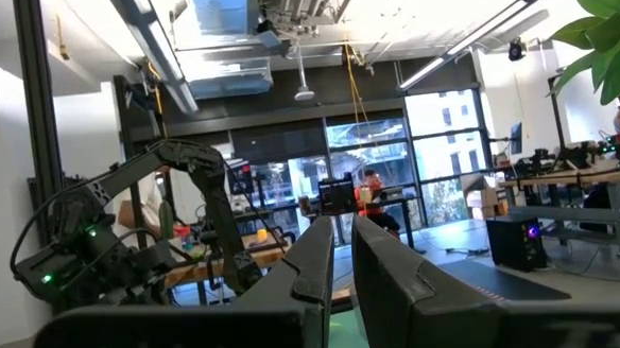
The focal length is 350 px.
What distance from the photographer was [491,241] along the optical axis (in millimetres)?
3260

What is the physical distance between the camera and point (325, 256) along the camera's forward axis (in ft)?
0.26

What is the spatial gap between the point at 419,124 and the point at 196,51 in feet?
10.82

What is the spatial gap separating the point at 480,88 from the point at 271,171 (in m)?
3.53

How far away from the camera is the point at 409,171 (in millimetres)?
5105

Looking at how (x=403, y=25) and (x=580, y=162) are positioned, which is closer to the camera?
(x=580, y=162)

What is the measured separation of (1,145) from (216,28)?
2.21 metres

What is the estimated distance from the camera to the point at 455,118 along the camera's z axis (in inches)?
209.55

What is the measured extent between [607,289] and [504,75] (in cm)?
391.9

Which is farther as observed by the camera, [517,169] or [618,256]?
[517,169]

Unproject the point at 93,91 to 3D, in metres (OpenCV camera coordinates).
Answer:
(-2.355, -0.897, 3.768)

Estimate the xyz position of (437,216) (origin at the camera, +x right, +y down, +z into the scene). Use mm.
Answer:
(1883, 632, 5035)

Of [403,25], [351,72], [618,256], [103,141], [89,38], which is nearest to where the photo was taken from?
[618,256]

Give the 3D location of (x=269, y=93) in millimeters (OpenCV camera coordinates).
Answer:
(-588, -1157, 4997)

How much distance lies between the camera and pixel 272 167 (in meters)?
4.87

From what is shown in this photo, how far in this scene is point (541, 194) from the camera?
3.46 metres

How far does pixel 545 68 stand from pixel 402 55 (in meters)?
2.21

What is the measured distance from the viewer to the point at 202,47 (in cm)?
383.0

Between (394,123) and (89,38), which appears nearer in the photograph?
(89,38)

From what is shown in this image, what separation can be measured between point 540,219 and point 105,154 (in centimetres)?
442.9

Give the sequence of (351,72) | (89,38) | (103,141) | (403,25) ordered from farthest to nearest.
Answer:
(351,72) > (403,25) > (103,141) > (89,38)

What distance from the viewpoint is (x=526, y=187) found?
3488 mm

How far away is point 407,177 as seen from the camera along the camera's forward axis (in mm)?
5085
